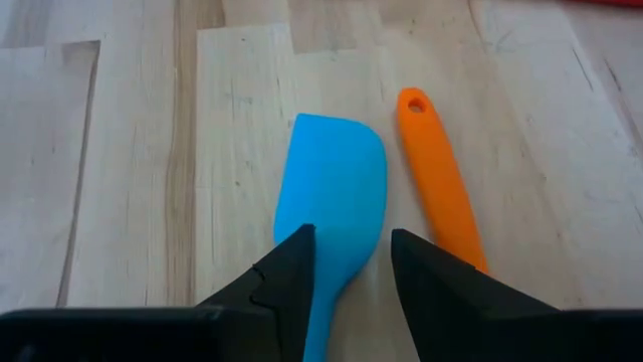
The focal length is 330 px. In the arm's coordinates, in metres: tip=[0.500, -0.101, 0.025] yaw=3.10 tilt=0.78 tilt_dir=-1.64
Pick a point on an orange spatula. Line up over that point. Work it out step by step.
Orange spatula: at (425, 140)
Going straight down, the gripper lands at: (353, 242)
Gap right in the picture ≈ 0.028 m
Gap up in the picture ≈ 0.037 m
Picture right, in the arm's axes = (cos(yaw), sin(yaw)) = (cos(3.10), sin(3.10)) = (-0.999, 0.042)
Picture up, in the arm's axes = (-sin(yaw), cos(yaw)) = (-0.042, -0.999)
Move = gap right × picture right + gap up × picture up = 0.028 × (-0.999, 0.042) + 0.037 × (-0.042, -0.999) = (-0.030, -0.036) m
Goal = tip + move = (0.500, -0.101) + (-0.030, -0.036) = (0.470, -0.137) m
Length of the move = √((-0.030)² + (-0.036)²) = 0.047 m
Already lined up (within 0.02 m)? 0.047 ≥ 0.02, so no
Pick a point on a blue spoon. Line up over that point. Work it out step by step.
Blue spoon: at (334, 184)
Going straight down, the gripper lands at: (353, 242)
Gap right in the picture ≈ -0.006 m
Gap up in the picture ≈ 0.021 m
Picture right, in the arm's axes = (cos(yaw), sin(yaw)) = (cos(3.10), sin(3.10)) = (-0.999, 0.042)
Picture up, in the arm's axes = (-sin(yaw), cos(yaw)) = (-0.042, -0.999)
Move = gap right × picture right + gap up × picture up = -0.006 × (-0.999, 0.042) + 0.021 × (-0.042, -0.999) = (0.005, -0.021) m
Goal = tip + move = (0.500, -0.101) + (0.005, -0.021) = (0.505, -0.122) m
Length of the move = √(0.005² + (-0.021)²) = 0.022 m
Already lined up (within 0.02 m)? 0.022 ≥ 0.02, so no
